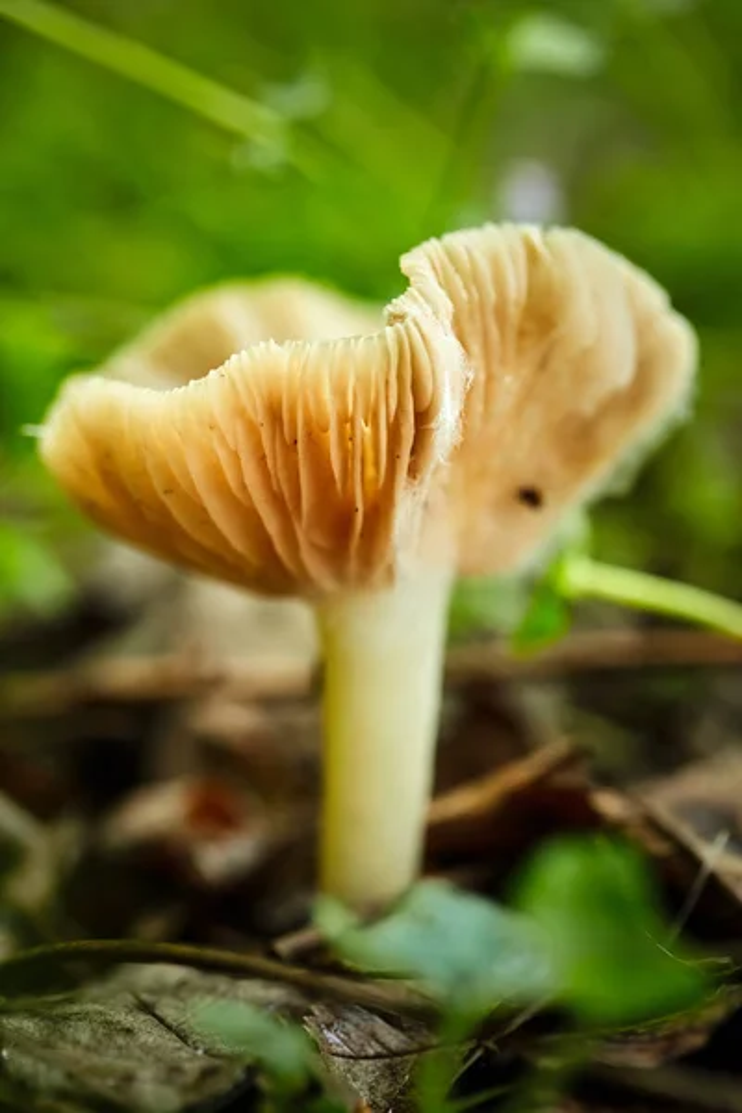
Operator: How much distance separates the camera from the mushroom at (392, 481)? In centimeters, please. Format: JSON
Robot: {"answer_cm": 16.1}
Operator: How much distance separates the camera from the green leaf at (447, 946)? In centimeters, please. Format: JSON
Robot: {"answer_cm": 13.5}
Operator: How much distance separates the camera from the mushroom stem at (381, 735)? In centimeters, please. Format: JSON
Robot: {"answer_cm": 18.6}
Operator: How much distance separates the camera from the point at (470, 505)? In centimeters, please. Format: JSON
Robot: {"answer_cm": 18.2}
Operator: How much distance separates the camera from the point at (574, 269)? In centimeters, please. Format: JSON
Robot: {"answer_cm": 16.0}
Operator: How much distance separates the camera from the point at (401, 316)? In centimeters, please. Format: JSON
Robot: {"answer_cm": 14.8}
